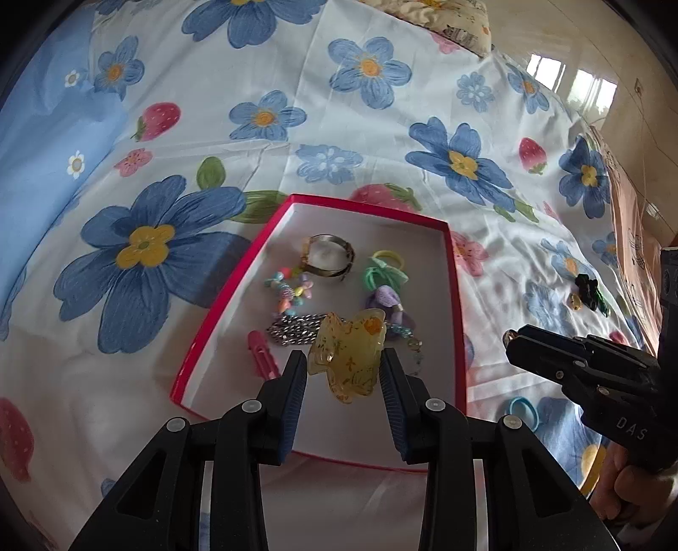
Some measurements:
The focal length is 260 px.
Q: Tell me the distance from the viewpoint to point (295, 237).
A: 0.30 meters.
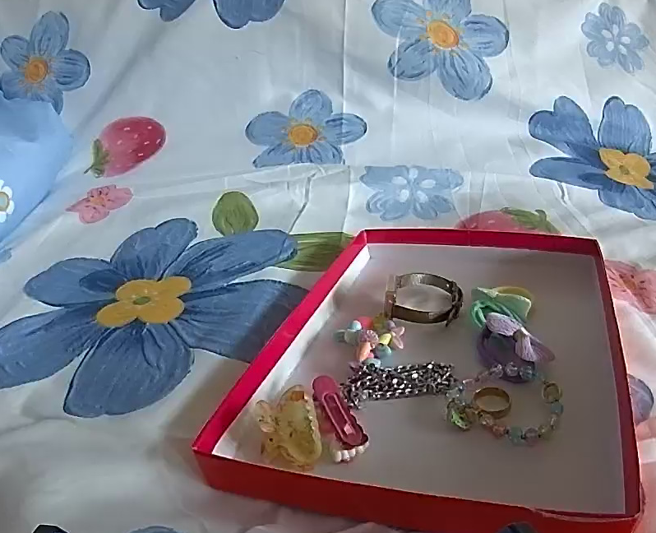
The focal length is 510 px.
Q: Tell me the distance from the viewpoint to point (447, 431).
A: 0.26 meters.
